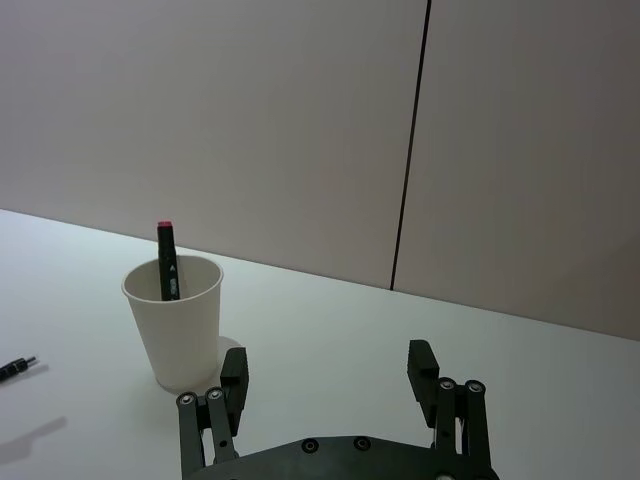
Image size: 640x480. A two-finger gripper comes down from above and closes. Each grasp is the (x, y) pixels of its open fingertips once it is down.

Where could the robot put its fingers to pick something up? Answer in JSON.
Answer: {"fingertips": [[103, 279], [185, 245]]}

